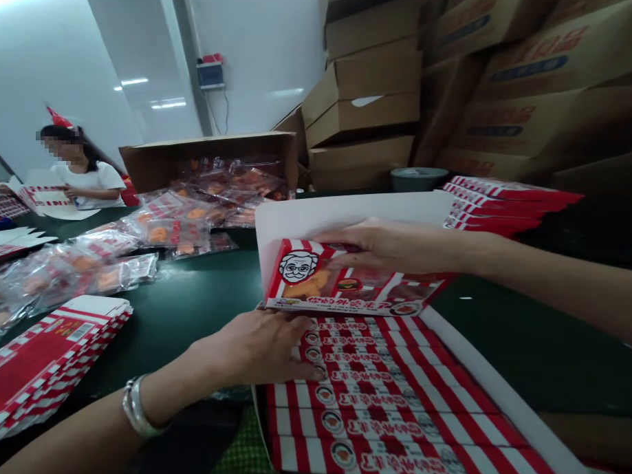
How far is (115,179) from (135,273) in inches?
46.31

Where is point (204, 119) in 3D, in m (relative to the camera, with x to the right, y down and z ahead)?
(-0.855, -1.252, 1.538)

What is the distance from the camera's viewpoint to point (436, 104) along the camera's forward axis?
129.4 centimetres

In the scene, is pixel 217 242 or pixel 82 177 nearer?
pixel 217 242

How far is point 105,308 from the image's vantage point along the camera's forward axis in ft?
1.10

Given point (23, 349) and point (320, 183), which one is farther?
point (320, 183)

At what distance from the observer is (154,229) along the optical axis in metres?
0.61

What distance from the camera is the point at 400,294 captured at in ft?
1.15

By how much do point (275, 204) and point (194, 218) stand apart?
22.85 inches

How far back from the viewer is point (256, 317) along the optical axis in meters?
0.24

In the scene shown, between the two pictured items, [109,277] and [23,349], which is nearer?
[23,349]

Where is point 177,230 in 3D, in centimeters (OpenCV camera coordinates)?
(-46.8, -3.2, 64.5)

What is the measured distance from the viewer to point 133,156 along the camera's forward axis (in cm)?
63.1

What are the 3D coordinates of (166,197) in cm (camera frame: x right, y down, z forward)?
(-56.9, -20.5, 71.3)

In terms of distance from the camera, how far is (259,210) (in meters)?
0.24

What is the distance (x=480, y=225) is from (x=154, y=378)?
76.3 centimetres

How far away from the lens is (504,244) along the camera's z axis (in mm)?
214

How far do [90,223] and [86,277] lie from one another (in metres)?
0.94

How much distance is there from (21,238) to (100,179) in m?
0.64

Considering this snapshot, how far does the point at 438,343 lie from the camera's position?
0.32 m

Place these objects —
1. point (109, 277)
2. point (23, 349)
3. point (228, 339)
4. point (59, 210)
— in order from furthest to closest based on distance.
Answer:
point (59, 210) > point (109, 277) > point (23, 349) > point (228, 339)

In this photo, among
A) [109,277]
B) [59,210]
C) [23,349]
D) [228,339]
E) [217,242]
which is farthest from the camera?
[59,210]

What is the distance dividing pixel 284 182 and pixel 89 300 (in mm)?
921
